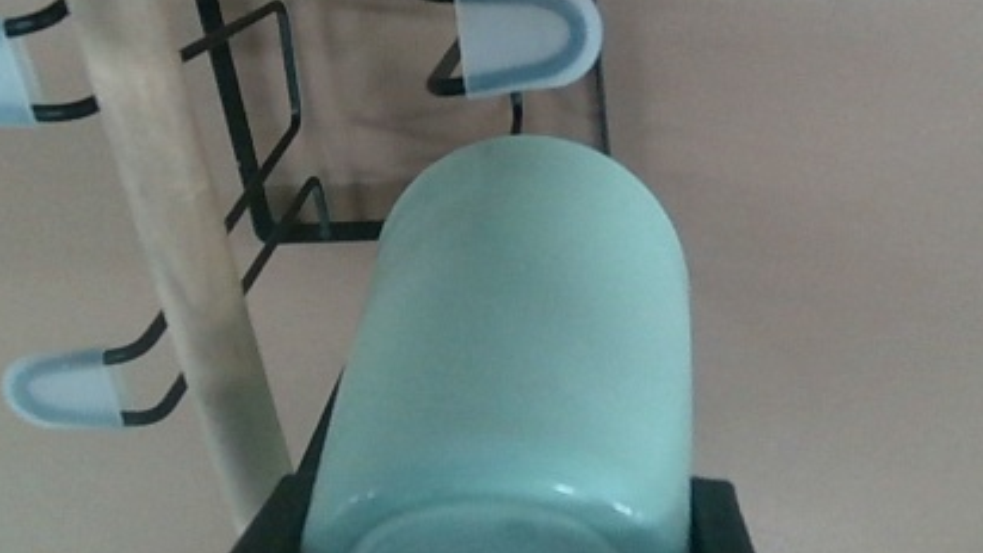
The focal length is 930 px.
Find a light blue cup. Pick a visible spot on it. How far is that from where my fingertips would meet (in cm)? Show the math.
Where the fingertips would meet: at (513, 523), depth ≈ 16.4 cm
Light blue cup: at (497, 535), depth ≈ 12.3 cm
Ahead = object depth − fingertip depth = 12.3 − 16.4 = -4.1 cm
Right of the fingertips ≈ 0.1 cm
Down from the fingertips ≈ -1.3 cm
Straight-line distance = √(ahead² + right² + down²) = √((-4.1)² + 0.1² + (-1.3)²) = 4.3 cm
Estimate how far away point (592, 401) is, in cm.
13.4
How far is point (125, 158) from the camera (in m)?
0.141
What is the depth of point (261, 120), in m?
0.330
